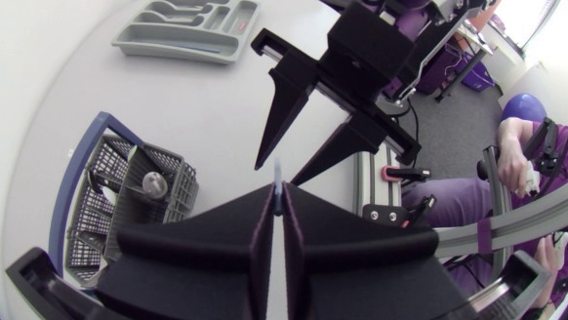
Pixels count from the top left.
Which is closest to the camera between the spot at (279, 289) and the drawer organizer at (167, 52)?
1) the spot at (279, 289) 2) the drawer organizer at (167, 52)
1
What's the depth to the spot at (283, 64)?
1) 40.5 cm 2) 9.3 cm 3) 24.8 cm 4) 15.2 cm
4
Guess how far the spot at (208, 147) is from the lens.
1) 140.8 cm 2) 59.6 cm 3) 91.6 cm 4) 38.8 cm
4
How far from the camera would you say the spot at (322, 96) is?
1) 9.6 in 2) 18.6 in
2
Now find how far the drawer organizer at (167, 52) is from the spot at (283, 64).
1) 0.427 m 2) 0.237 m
1
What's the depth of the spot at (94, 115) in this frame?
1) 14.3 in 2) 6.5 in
1
